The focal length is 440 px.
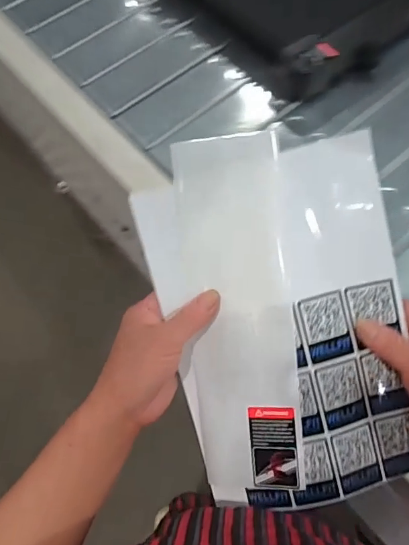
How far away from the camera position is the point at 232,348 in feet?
1.108

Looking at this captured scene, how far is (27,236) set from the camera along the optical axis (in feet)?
6.117

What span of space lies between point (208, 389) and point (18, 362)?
179.6 centimetres

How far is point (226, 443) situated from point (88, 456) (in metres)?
0.107

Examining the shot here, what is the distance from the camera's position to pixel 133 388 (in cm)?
29.2

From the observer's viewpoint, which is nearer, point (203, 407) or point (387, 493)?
point (203, 407)

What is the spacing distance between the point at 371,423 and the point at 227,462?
115 mm

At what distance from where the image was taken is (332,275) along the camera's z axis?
326 millimetres

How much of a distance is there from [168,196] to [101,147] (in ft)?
1.607

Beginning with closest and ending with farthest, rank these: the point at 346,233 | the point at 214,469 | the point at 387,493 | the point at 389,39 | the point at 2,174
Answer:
the point at 346,233, the point at 214,469, the point at 387,493, the point at 389,39, the point at 2,174

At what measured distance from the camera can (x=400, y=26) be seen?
0.820 metres

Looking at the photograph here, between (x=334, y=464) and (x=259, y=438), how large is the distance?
0.195 ft

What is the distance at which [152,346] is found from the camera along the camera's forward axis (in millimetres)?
307

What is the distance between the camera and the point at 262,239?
1.080ft

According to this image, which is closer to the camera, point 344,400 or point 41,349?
point 344,400

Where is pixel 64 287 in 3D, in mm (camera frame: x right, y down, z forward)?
(-616, 68, 1933)

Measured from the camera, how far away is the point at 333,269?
326 millimetres

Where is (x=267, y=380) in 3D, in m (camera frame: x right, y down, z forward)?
(0.048, 0.081, 0.332)

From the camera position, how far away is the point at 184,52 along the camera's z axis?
2.932ft

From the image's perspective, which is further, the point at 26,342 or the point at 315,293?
the point at 26,342

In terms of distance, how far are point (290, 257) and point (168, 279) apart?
0.093 m

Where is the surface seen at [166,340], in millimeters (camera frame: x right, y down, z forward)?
(-27, 48, 312)

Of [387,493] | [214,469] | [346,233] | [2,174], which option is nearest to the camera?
[346,233]
